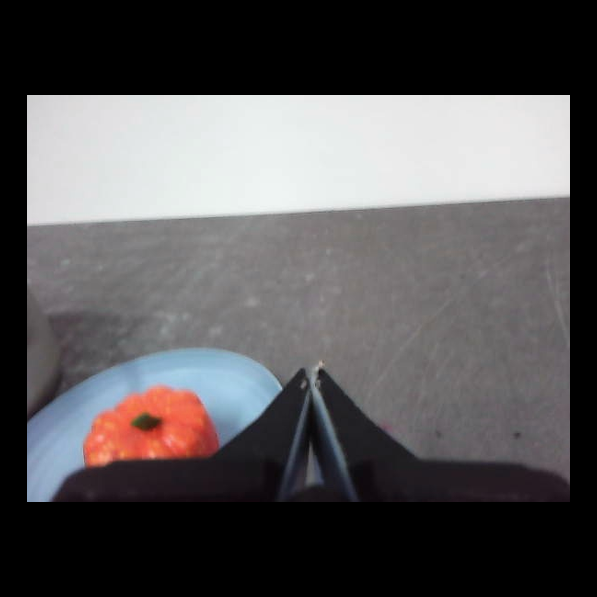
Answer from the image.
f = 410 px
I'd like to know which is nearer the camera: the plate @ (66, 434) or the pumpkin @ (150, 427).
pumpkin
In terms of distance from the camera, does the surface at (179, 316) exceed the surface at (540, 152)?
no
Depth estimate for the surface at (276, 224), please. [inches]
28.7
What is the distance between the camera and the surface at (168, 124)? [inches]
29.6
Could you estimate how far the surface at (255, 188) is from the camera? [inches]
30.9
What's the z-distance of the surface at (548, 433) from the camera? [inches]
11.2
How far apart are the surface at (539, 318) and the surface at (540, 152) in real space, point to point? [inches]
16.0
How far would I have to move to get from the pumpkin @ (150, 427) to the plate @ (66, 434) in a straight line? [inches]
4.7
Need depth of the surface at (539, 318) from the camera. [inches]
15.8
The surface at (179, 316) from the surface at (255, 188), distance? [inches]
15.0
